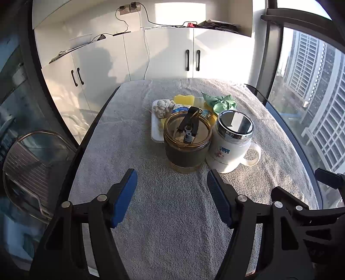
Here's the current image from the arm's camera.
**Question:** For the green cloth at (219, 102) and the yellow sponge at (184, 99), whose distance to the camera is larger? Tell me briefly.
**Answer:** The yellow sponge is farther.

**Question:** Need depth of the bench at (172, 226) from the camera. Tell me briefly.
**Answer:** Looks like 20.7 cm.

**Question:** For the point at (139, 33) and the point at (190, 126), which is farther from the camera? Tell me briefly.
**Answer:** The point at (139, 33) is farther.

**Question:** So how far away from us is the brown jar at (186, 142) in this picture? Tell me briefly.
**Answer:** It's roughly 21.4 cm from the lens.

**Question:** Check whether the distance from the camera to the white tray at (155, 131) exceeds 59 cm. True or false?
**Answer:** False

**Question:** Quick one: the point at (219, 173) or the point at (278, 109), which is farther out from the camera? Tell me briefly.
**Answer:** The point at (278, 109), it's more distant.

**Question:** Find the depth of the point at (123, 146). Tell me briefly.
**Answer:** 34.6 cm from the camera.

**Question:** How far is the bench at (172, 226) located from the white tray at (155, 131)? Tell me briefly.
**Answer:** Estimated: 23.2 cm.

